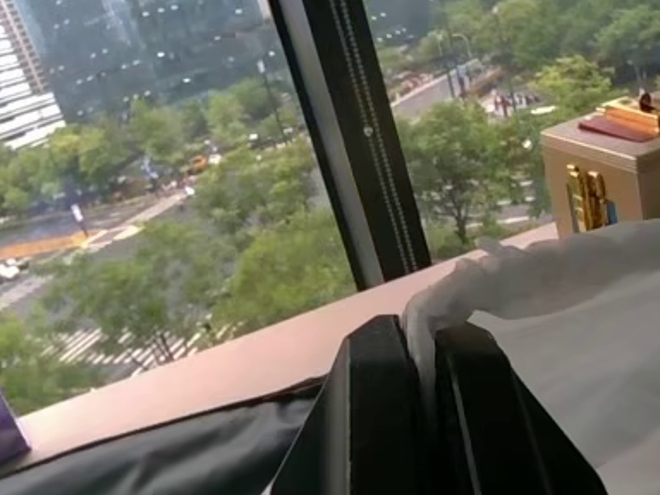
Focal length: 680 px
Question: The spot at (93, 181) nearer to the lens than the spot at (638, 162)?
Answer: no

Question: Which of the spot at (478, 428) and the spot at (301, 191) is at the greater distance from the camera?
Answer: The spot at (301, 191), I'd say.

Question: Estimate the distance that separates the spot at (478, 428) and the spot at (638, 162). Give it in centimeters.
Answer: Best guess: 30.3 cm.

Question: Looking at this photo, what's the depth of the spot at (528, 14) (centimeters)?
Answer: The depth is 114.2 cm.

Question: How far is the spot at (368, 57) from me, looking through this camera (centimeters)?
Answer: The camera is 102.0 cm from the spot at (368, 57).

